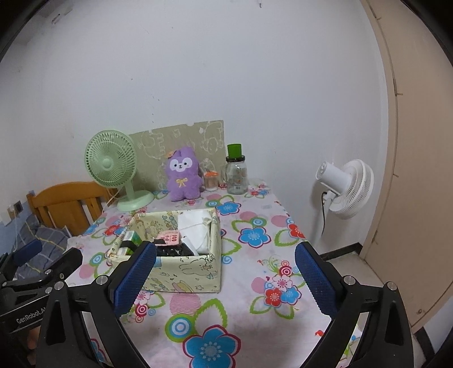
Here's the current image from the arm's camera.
Is the purple plush toy at (184,183) small enough across to fit a 20 centimetres opening? Answer: yes
The cream cartoon-print fabric box at (195,274) vs the white fan at (350,184), which is nearer the lens? Answer: The cream cartoon-print fabric box is nearer the lens.
